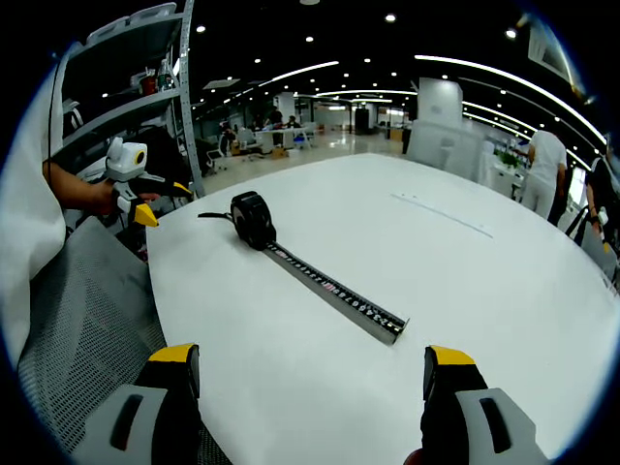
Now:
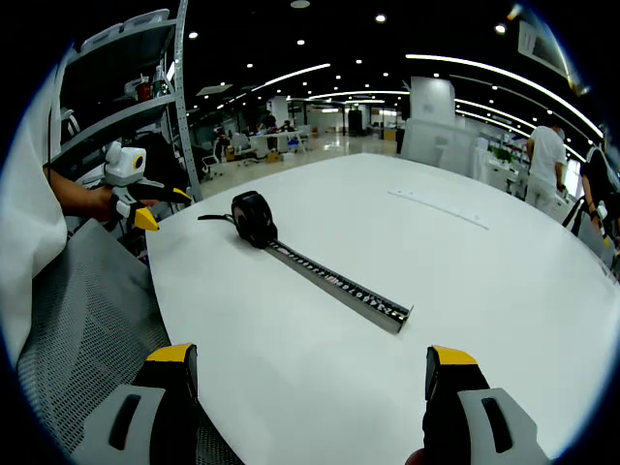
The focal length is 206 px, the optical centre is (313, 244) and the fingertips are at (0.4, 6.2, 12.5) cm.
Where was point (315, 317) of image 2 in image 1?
[310, 324]
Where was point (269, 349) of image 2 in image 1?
[263, 354]
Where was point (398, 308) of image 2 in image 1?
[394, 319]
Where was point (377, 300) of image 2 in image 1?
[373, 310]
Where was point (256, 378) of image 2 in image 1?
[250, 381]
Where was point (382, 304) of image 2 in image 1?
[378, 314]
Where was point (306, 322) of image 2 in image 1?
[301, 328]
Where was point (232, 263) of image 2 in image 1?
[230, 263]
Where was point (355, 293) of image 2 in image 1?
[351, 301]
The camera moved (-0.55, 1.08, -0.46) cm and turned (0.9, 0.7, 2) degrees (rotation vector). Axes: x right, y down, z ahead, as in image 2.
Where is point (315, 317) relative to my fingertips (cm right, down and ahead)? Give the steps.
Match in image 1: (310, 324)
Lens distortion: too large to triangulate
Estimated depth ≈ 21.5 cm
Right of the camera ≈ 0.2 cm
Down from the camera ≈ 7.9 cm
From the fingertips = (right, down, depth) - fingertips = (0.2, 7.9, 21.5) - (0.4, 6.2, 12.5) = (-0.2, 1.7, 9.0) cm
If I closed now, would that point be between the fingertips? no
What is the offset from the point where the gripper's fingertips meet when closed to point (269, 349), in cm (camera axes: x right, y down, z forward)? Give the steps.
Match in image 1: (263, 354)
Lens distortion: too large to triangulate
Estimated depth ≈ 18.3 cm
Right of the camera ≈ -4.3 cm
Down from the camera ≈ 10.4 cm
From the fingertips = (right, down, depth) - fingertips = (-4.3, 10.4, 18.3) - (0.4, 6.2, 12.5) = (-4.7, 4.2, 5.8) cm
If I closed now, would that point be between the fingertips? no
